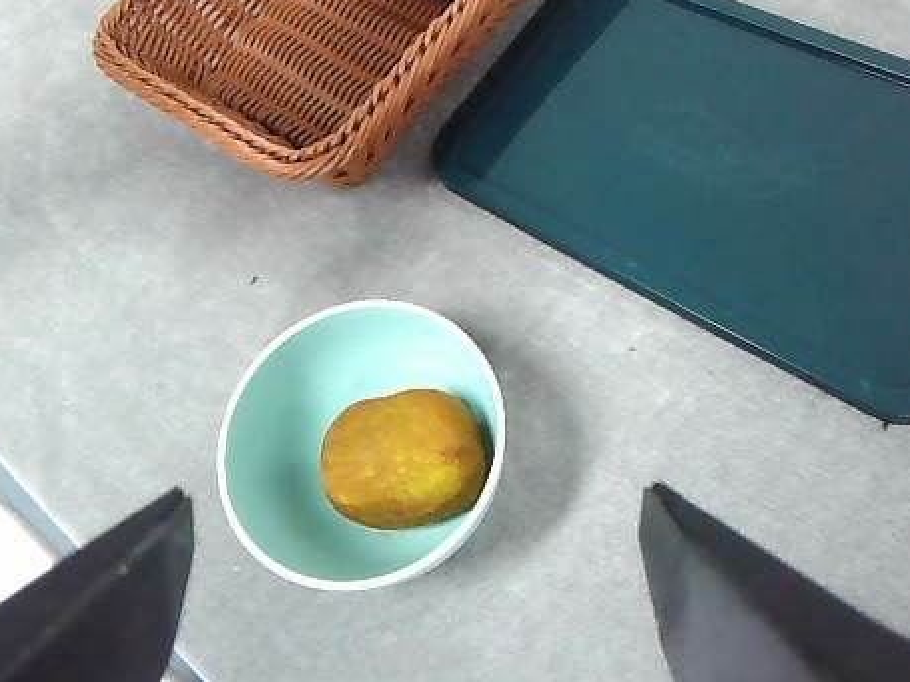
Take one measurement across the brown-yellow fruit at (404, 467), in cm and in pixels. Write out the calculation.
Actual size ≈ 5.6 cm
Edges: (394, 393), (413, 527)
Size in the image = sqrt((413 - 394)^2 + (527 - 393)^2) = 135 px
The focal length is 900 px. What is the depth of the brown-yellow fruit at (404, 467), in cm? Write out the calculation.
Depth = focal length * actual size / size in the image = 900 * 5.6 / 135 = 37.3 cm
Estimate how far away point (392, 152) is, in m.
0.487
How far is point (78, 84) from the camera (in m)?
0.579
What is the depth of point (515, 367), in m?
0.415
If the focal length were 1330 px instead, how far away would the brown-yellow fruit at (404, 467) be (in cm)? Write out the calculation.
Depth = focal length * actual size / size in the image = 1330 * 5.6 / 135 = 55.2 cm
